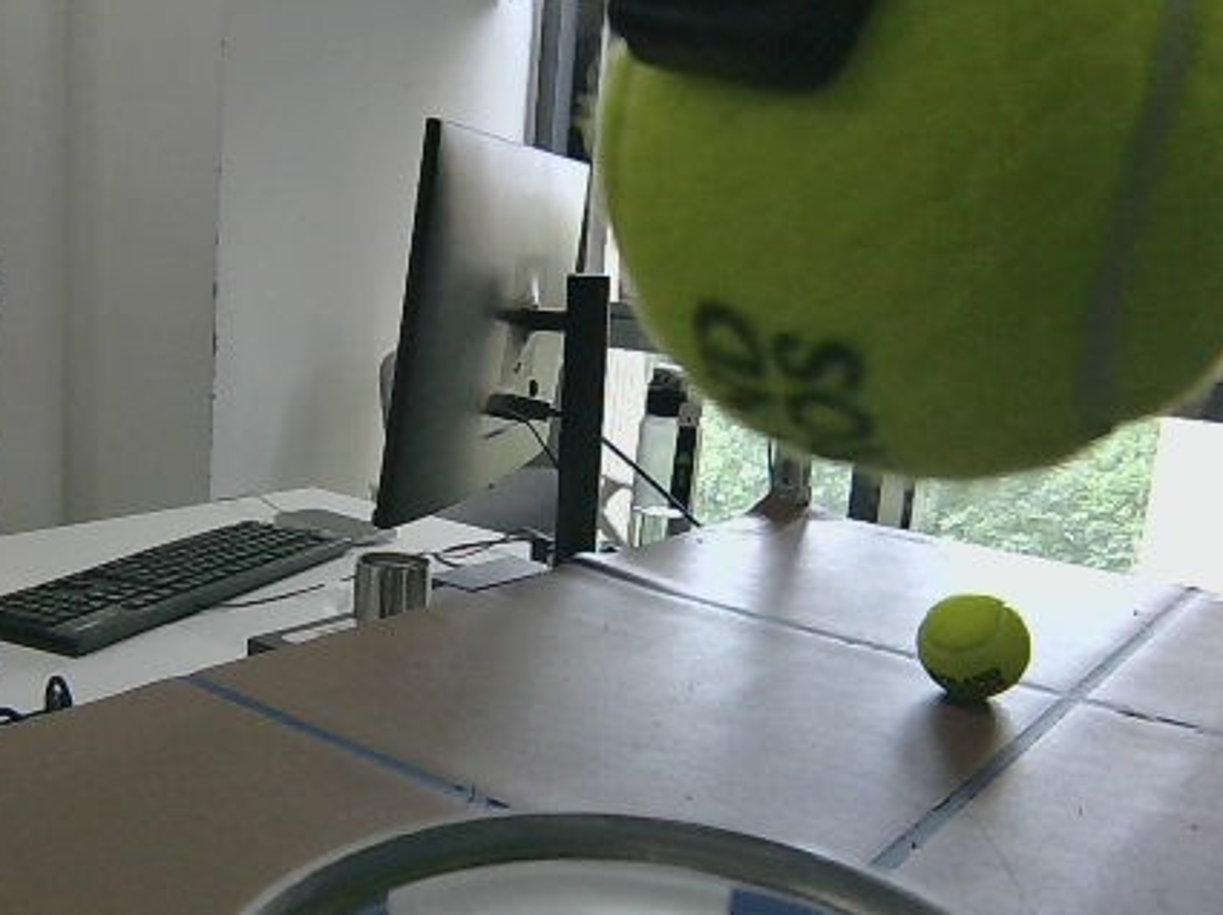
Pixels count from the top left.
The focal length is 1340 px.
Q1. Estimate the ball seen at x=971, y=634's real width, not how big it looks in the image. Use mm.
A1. 62 mm

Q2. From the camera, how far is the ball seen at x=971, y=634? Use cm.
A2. 82.8 cm

